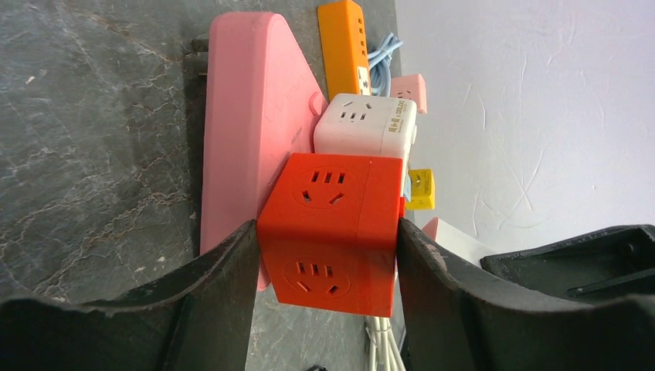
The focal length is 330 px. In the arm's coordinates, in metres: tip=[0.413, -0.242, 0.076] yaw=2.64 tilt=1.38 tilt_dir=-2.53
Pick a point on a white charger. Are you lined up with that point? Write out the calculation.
White charger: pixel (367, 123)
Going straight down, the gripper lands at: (210, 232)
Offset right in the picture ≈ 0.048 m
Offset up in the picture ≈ 0.067 m
Picture right, in the arm's axes = (cos(yaw), sin(yaw)) = (cos(2.64), sin(2.64)) = (-0.877, 0.481)
Picture up, in the arm's axes = (-sin(yaw), cos(yaw)) = (-0.481, -0.877)
Move = offset right · picture right + offset up · picture up = 0.048 · (-0.877, 0.481) + 0.067 · (-0.481, -0.877) = (-0.074, -0.036) m
New position = tip + move = (0.413, -0.242) + (-0.074, -0.036) = (0.339, -0.278) m
Distance to move = √((-0.074)² + (-0.036)²) = 0.082 m
Lined up (within 0.02 m)? 0.082 ≥ 0.02, so no
